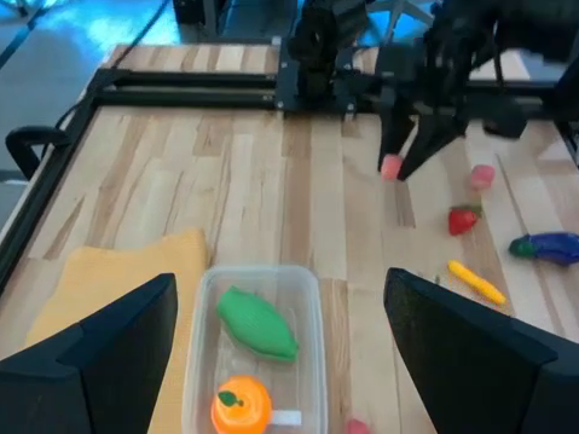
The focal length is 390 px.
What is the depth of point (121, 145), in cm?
60.6
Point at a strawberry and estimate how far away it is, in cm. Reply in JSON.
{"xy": [465, 214], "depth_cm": 46.3}
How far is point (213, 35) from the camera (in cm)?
223.6
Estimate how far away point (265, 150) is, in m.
0.583
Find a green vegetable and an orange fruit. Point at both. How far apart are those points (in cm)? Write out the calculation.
Green vegetable: at (256, 325), depth ~ 38.1 cm
Orange fruit: at (241, 410), depth ~ 33.1 cm
Difference in the image plane ~ 6.1 cm
Depth difference = 38.1 - 33.1 = 5.0 cm
Distance = sqrt(difference in the image plane**2 + depth difference**2) = sqrt(6.1**2 + 5.0**2) = 7.9 cm
